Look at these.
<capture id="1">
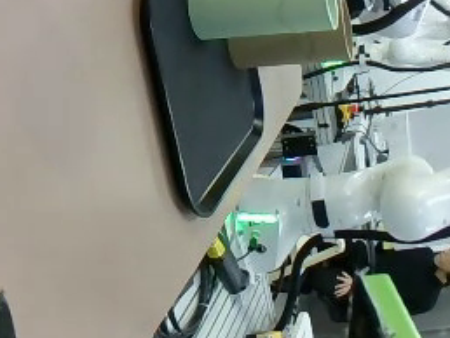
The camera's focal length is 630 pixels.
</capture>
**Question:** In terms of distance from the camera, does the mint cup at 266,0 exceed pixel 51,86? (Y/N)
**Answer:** Y

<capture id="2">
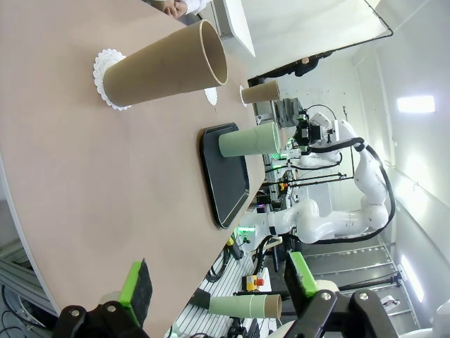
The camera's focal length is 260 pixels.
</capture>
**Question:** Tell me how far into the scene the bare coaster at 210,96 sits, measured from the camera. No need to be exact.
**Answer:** 70cm

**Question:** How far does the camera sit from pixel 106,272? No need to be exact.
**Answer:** 28cm

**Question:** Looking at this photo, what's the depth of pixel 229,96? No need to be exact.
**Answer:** 88cm

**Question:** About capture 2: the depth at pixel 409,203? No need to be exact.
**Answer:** 310cm

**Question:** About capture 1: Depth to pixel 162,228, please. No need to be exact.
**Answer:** 59cm

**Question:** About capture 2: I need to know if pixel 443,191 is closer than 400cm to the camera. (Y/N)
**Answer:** Y

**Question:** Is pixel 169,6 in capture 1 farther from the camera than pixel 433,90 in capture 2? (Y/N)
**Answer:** N

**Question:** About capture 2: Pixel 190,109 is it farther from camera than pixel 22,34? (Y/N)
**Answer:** Y

